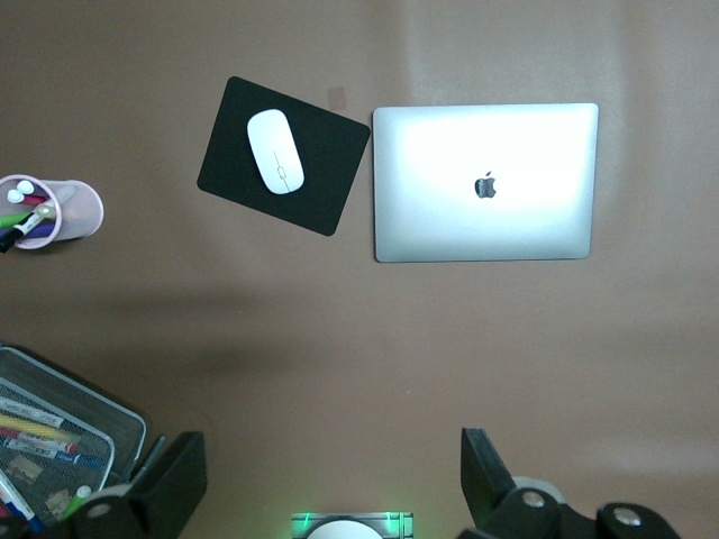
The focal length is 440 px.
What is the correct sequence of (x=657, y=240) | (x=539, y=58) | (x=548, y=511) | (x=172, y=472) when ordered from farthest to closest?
1. (x=657, y=240)
2. (x=539, y=58)
3. (x=172, y=472)
4. (x=548, y=511)

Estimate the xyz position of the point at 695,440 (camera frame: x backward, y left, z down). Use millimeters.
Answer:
(-665, -513, 257)

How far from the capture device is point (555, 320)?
0.638 meters

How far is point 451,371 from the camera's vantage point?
2.150ft

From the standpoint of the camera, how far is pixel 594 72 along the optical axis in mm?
578

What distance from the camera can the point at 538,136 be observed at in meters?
0.589

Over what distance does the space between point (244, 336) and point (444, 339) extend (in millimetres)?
299

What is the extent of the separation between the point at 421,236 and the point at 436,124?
6.04 inches

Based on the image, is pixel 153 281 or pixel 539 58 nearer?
pixel 539 58

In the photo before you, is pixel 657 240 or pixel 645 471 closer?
pixel 657 240

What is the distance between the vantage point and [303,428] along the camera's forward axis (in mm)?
677

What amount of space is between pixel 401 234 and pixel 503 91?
0.236 m

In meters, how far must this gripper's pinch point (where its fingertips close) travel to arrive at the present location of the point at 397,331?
0.486

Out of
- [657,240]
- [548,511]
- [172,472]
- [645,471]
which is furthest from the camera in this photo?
[645,471]

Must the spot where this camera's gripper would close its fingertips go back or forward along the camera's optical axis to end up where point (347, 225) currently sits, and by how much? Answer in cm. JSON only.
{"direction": "forward", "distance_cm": 45.6}

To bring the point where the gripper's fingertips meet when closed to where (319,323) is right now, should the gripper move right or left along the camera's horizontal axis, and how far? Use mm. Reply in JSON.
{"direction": "left", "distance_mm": 54}

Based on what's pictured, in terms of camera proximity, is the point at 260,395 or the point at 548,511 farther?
the point at 260,395

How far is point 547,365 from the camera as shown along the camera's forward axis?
0.650 m

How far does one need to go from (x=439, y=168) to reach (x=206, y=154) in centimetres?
32.6

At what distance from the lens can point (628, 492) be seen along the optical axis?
2.242 ft

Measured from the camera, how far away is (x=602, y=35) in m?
0.570

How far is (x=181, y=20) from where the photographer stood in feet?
1.896

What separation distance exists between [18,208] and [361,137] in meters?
0.441

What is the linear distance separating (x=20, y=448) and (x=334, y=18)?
2.510 feet

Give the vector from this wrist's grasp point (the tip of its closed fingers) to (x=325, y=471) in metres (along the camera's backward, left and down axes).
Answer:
(-0.525, 0.050, 0.251)

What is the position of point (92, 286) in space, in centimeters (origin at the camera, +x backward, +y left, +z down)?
(-64.5, 40.4, 1.9)

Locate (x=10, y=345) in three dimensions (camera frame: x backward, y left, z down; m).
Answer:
(-0.663, 0.542, 0.109)
